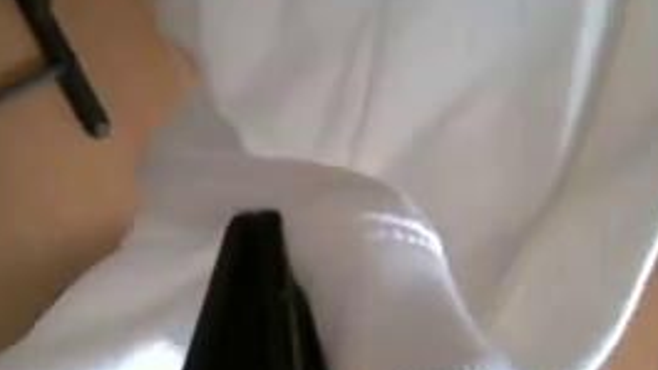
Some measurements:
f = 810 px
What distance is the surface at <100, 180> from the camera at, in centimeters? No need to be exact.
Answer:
130 cm.
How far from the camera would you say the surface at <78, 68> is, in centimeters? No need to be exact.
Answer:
Its depth is about 128 cm.
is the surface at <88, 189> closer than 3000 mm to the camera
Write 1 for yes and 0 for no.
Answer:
1
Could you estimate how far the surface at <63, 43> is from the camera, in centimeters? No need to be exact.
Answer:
127 cm or so.
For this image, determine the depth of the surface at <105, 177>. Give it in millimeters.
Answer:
Maybe 1305 mm.
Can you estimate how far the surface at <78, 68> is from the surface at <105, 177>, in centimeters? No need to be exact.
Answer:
Roughly 18 cm.
